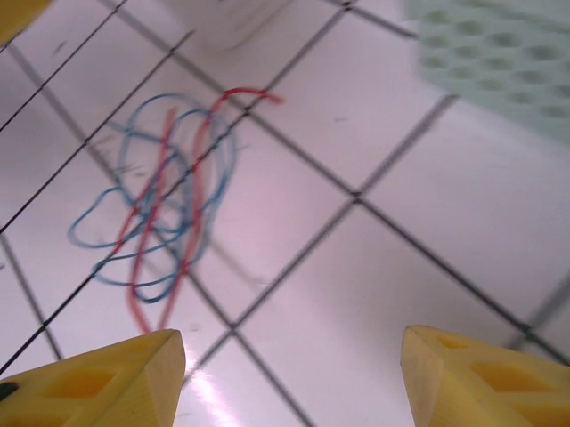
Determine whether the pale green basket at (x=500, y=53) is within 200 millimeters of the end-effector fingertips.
yes
